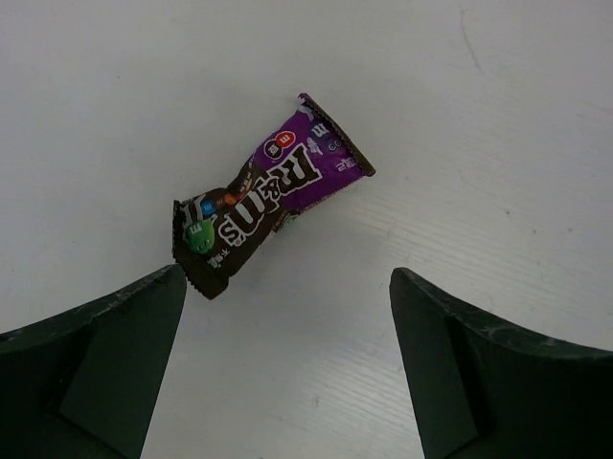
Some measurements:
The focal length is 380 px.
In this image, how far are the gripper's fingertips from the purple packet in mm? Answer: Approx. 83 millimetres
